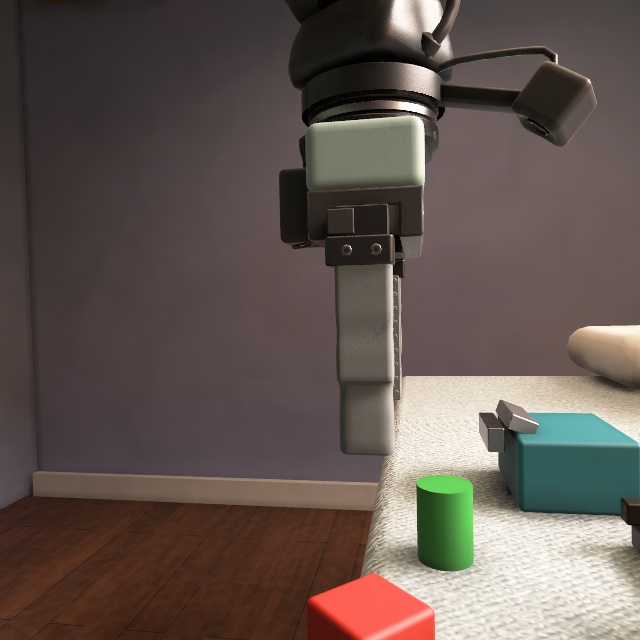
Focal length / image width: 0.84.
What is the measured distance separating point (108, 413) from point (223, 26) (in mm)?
2047

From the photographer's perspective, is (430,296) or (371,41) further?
(430,296)

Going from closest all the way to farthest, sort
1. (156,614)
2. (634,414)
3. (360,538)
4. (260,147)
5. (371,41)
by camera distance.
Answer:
(371,41)
(634,414)
(156,614)
(360,538)
(260,147)

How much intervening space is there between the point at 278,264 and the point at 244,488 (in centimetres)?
110.8

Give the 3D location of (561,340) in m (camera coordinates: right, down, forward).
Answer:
(1.094, 0.093, 2.464)

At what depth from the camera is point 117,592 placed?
1.88 meters

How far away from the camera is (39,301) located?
9.540ft

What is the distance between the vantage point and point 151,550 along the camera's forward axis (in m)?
2.19

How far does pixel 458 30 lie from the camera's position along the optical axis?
2489mm

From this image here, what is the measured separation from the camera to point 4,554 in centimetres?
218.8

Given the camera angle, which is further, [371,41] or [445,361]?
[445,361]

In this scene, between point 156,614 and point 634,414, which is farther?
point 156,614

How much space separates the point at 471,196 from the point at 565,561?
2.27 meters

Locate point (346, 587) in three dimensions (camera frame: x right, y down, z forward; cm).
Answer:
(1.5, 14.8, 30.0)

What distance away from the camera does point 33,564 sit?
6.880ft

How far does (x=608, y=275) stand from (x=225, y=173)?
185.3 centimetres

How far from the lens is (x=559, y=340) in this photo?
2466 mm

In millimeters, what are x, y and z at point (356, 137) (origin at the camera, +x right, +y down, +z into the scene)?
(14, -72, 215)

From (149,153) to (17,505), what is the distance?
1.89 metres

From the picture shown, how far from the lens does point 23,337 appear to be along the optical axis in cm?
286.1

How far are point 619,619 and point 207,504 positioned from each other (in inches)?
100.45

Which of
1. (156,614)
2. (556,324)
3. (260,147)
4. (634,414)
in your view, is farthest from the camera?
(260,147)

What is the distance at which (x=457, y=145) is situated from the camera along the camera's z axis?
2509 mm
